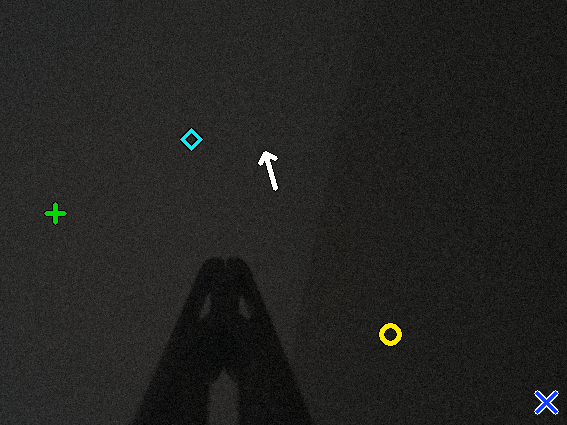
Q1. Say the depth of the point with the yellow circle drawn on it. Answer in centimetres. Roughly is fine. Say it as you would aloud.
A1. Twenty-seven centimetres

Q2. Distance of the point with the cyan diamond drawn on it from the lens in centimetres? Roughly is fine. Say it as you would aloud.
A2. Fifty-one centimetres

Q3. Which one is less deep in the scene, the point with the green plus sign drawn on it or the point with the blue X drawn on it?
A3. The point with the blue X drawn on it

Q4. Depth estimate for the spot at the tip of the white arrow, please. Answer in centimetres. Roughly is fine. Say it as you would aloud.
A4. Fifty-five centimetres

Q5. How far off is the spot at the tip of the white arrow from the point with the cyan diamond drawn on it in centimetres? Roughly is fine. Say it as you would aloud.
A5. Eleven centimetres

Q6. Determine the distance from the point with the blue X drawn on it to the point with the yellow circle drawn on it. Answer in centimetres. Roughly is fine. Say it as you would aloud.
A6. Eleven centimetres

